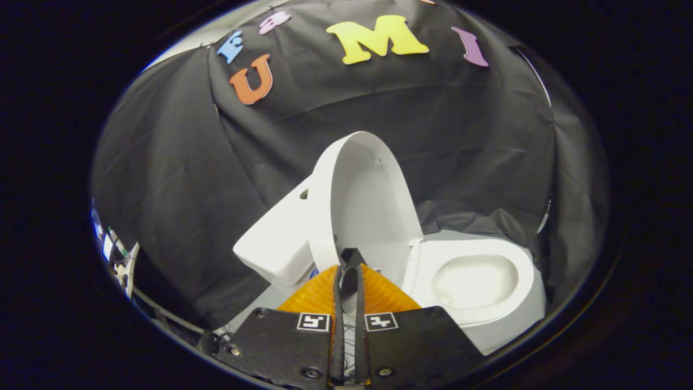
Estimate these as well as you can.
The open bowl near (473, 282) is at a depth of 347 mm.
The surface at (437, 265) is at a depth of 387 mm.
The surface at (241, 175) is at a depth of 1046 mm.
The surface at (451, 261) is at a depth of 385 mm.
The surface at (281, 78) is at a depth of 668 mm.
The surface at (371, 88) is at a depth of 655 mm.
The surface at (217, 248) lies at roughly 846 mm from the camera.
